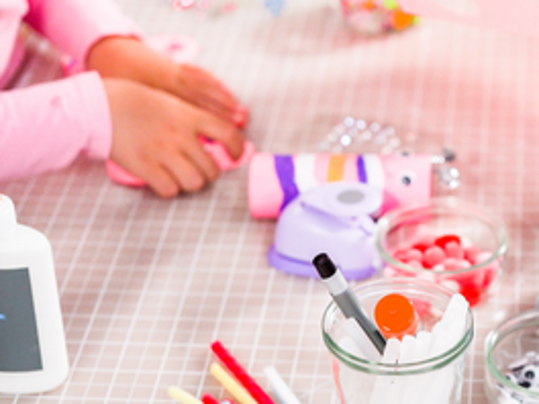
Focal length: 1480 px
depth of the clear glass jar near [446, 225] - 901 mm
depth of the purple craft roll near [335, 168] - 917 mm
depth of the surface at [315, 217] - 879 mm
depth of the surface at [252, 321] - 840 mm
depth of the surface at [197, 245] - 897 mm
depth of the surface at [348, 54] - 1084 mm
